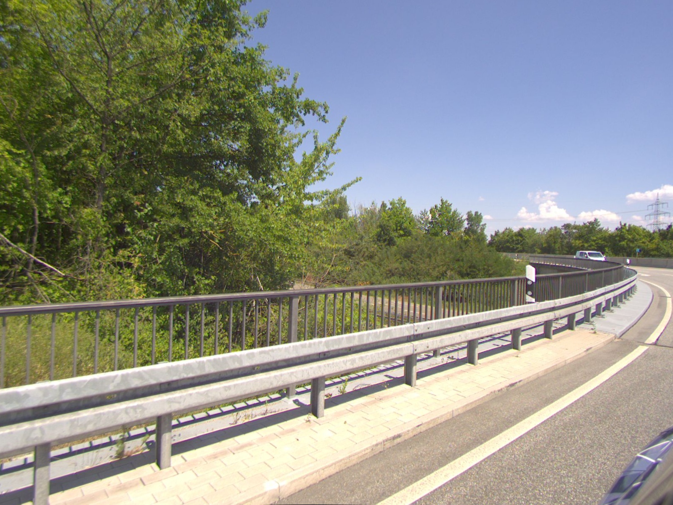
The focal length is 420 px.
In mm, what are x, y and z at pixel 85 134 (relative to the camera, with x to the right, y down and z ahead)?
(-4633, -2096, 7451)

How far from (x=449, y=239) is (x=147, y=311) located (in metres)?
68.7

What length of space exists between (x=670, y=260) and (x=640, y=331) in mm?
60034

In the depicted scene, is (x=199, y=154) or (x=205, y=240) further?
(x=199, y=154)

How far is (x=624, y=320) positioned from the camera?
371 inches

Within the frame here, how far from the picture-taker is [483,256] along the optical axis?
219ft

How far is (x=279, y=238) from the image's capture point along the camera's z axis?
811 centimetres

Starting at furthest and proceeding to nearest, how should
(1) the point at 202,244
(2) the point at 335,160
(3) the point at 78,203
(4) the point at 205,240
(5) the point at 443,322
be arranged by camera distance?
(5) the point at 443,322 > (2) the point at 335,160 > (1) the point at 202,244 > (4) the point at 205,240 > (3) the point at 78,203

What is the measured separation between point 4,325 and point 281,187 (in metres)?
11.1

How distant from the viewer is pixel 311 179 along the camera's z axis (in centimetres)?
1307

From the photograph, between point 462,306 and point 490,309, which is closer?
point 462,306

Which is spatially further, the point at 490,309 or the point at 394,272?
the point at 394,272

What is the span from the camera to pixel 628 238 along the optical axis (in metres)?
81.1

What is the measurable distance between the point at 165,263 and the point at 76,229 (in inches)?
63.3

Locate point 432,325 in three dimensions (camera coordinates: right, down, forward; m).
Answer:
(8.79, 6.50, 39.05)

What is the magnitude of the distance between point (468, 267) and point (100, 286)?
64.1 metres

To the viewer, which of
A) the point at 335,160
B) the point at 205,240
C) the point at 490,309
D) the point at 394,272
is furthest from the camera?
the point at 394,272

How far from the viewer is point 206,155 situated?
12.0 m

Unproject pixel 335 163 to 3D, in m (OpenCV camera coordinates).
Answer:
(-0.06, -3.12, 15.10)

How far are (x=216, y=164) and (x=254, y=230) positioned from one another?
223 inches

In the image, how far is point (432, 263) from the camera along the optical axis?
68379mm

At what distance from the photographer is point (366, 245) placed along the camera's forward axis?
77.9m

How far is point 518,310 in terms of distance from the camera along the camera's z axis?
6.03 metres
